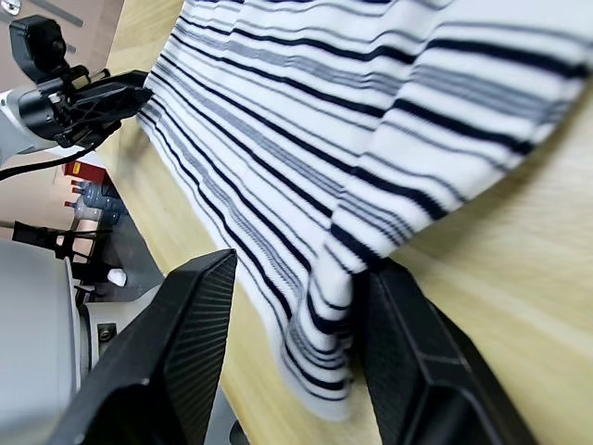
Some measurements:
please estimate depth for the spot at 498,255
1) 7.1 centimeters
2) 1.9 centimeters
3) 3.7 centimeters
1) 7.1 centimeters

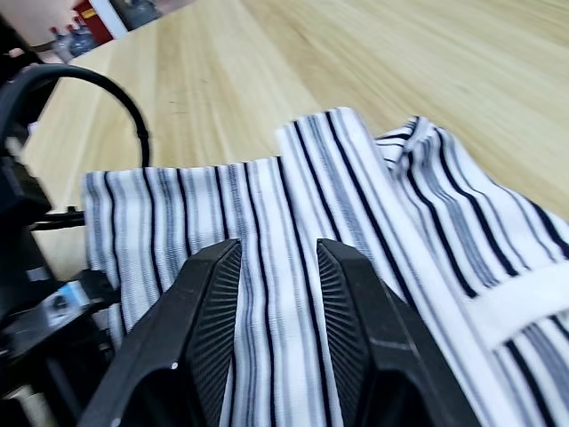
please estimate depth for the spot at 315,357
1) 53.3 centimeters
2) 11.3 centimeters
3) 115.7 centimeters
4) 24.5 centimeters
2) 11.3 centimeters

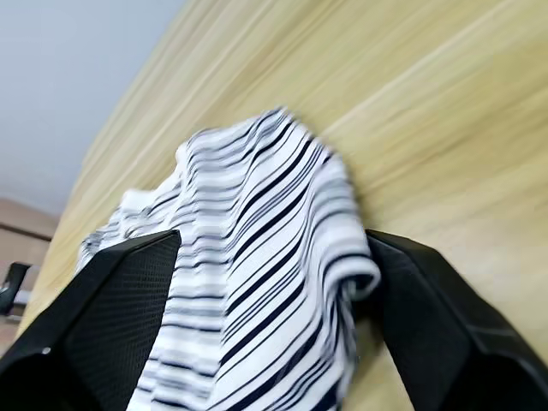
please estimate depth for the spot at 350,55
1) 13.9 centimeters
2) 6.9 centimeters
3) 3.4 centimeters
1) 13.9 centimeters

